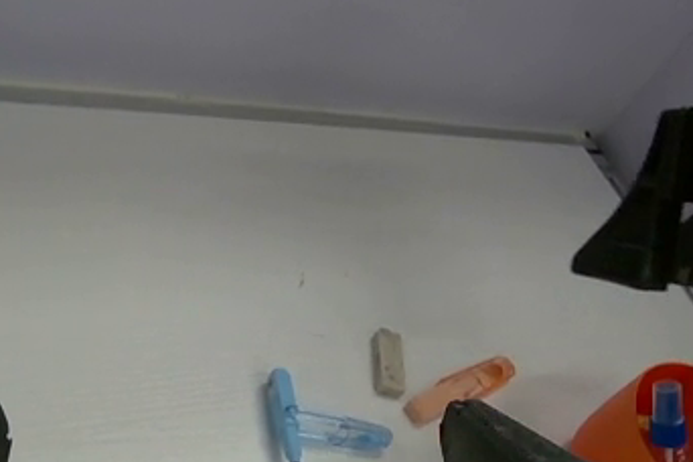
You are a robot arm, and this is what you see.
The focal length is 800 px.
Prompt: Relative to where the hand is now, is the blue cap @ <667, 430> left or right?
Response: right

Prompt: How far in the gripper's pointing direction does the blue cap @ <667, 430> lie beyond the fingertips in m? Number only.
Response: 0.185

